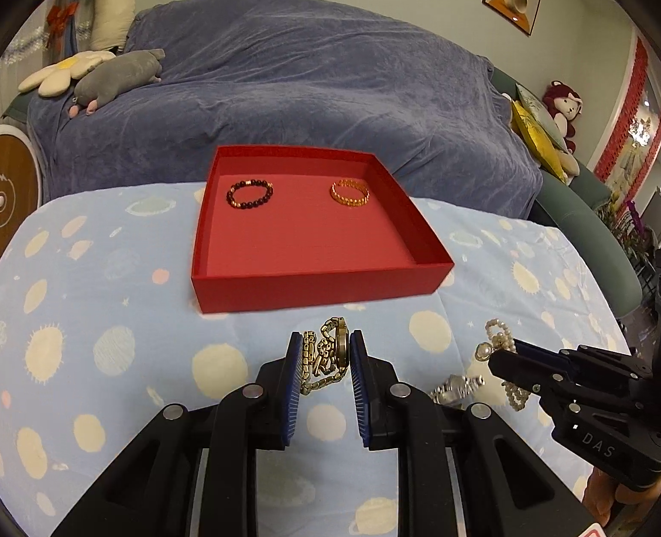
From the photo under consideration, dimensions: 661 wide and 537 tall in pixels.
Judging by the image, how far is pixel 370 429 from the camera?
0.065m

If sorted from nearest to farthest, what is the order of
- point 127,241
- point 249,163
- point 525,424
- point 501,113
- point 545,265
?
point 525,424, point 127,241, point 249,163, point 545,265, point 501,113

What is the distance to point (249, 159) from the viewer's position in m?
0.348

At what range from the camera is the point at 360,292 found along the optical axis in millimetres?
239

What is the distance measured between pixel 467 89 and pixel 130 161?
156.6 cm

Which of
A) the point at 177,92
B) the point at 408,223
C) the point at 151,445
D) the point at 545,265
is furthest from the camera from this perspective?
the point at 177,92

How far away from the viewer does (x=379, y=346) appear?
226 mm

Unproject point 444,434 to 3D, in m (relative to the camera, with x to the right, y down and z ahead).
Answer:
(0.034, 0.049, 0.062)

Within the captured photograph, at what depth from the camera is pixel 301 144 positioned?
73.2cm

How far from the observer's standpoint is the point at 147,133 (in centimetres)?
59.2

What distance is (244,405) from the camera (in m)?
0.070

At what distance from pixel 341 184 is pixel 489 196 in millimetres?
852

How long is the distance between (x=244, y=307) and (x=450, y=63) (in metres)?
1.596

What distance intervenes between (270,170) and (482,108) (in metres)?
1.330

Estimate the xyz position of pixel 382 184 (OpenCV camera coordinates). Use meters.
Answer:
(0.076, -0.123, 0.370)

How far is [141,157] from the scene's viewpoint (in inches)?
24.75

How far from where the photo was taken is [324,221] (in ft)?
1.074

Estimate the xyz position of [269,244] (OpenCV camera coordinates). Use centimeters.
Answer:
(-6.6, -2.6, 28.1)

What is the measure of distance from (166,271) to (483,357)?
281mm

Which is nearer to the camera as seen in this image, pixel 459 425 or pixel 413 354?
pixel 459 425

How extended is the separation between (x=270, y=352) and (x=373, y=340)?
0.297ft

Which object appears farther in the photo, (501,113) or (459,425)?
(501,113)

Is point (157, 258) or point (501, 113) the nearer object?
point (157, 258)
